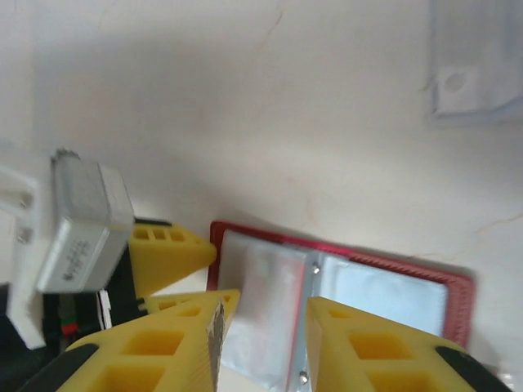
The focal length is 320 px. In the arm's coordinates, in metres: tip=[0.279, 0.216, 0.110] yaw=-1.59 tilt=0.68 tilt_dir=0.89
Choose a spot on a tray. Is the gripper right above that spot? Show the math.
Tray: at (478, 57)
Spot straight below the gripper: (360, 246)
Gap right in the image: about 0.051 m
Gap up in the image: about 0.093 m
Image right, in the arm's axes = (cos(yaw), sin(yaw)) = (cos(-1.59), sin(-1.59)) = (-0.019, -1.000)
Image up, in the arm's axes = (-sin(yaw), cos(yaw)) = (1.000, -0.019)
Move = gap right * image right + gap up * image up = 0.051 * (-0.019, -1.000) + 0.093 * (1.000, -0.019) = (0.092, -0.053) m
Goal = tip + move = (0.279, 0.216) + (0.092, -0.053) = (0.371, 0.163) m
Length of the move = sqrt(0.092^2 + (-0.053)^2) = 0.106 m
Lined up (within 0.02 m)? 0.106 >= 0.02, so no
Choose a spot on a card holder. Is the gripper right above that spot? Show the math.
Card holder: at (261, 318)
Spot straight below the gripper: (360, 246)
Gap right in the image: about -0.064 m
Gap up in the image: about -0.058 m
Image right, in the arm's axes = (cos(yaw), sin(yaw)) = (cos(-1.59), sin(-1.59)) = (-0.019, -1.000)
Image up, in the arm's axes = (-sin(yaw), cos(yaw)) = (1.000, -0.019)
Move = gap right * image right + gap up * image up = -0.064 * (-0.019, -1.000) + (-0.058) * (1.000, -0.019) = (-0.057, 0.065) m
Goal = tip + move = (0.279, 0.216) + (-0.057, 0.065) = (0.222, 0.281) m
Length of the move = sqrt((-0.057)^2 + 0.065^2) = 0.086 m
Lined up (within 0.02 m)? 0.086 >= 0.02, so no
